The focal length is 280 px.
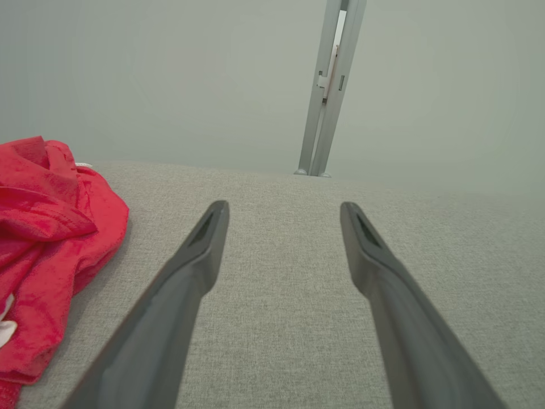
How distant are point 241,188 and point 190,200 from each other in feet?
0.249

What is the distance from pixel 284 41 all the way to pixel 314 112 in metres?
0.182

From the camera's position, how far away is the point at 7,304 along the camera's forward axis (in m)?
0.185

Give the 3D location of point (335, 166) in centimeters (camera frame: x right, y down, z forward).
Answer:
(18.1, -11.1, 78.7)

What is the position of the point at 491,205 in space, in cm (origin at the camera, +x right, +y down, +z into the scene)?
(37.2, 0.2, 45.8)

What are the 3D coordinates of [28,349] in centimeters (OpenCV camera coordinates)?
(-15.3, 9.1, 16.9)

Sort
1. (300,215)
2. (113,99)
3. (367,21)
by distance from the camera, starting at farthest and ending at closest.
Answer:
(113,99)
(367,21)
(300,215)

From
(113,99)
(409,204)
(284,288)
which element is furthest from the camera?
(113,99)

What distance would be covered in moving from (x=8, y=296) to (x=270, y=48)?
0.638m

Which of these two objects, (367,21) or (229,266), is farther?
(367,21)

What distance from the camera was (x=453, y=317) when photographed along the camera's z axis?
0.245 meters

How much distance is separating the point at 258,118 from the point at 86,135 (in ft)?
1.483

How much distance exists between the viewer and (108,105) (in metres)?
0.674

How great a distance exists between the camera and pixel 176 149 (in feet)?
2.438

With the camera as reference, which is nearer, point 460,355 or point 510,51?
point 460,355

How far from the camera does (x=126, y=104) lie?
67.5 centimetres

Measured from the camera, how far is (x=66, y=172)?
28.5cm

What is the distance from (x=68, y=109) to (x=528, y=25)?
113.5 cm

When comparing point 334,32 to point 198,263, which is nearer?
point 198,263

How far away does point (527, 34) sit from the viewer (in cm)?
61.6

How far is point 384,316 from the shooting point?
0.228ft

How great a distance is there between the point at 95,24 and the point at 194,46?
0.706 ft

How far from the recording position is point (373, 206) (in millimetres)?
394
